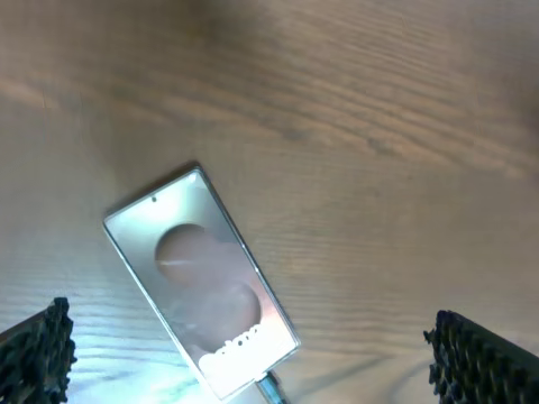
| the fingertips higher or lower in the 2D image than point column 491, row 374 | higher |
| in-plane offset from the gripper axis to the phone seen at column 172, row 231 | left: 6.2 cm / down: 6.0 cm |
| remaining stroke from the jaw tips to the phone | 15.1 cm |
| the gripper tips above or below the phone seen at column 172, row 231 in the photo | below |
